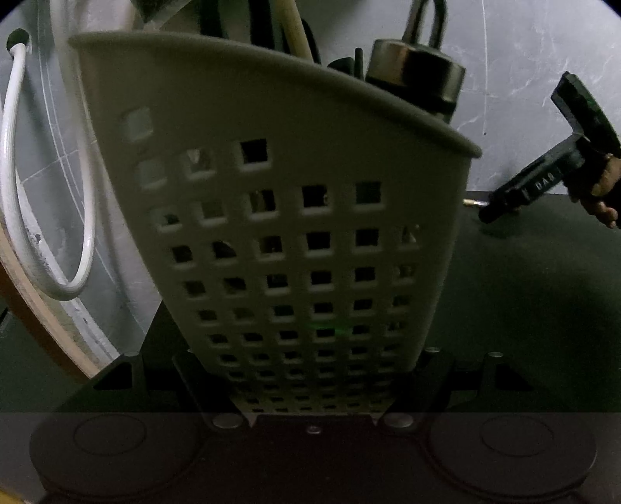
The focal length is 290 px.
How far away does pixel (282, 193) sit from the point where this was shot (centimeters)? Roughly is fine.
5

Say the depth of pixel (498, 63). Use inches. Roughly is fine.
16

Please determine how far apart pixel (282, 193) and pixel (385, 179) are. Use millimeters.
18

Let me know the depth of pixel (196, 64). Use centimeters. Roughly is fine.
4

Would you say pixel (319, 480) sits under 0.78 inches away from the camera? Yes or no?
No

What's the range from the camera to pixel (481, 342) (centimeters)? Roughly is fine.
20

